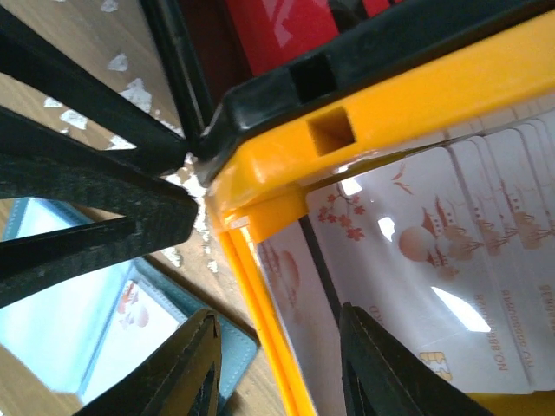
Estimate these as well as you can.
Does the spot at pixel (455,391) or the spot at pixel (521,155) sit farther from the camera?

The spot at pixel (521,155)

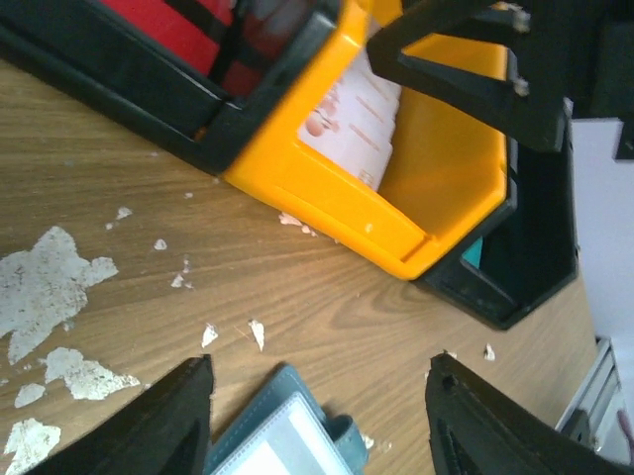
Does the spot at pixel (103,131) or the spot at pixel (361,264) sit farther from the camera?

The spot at pixel (361,264)

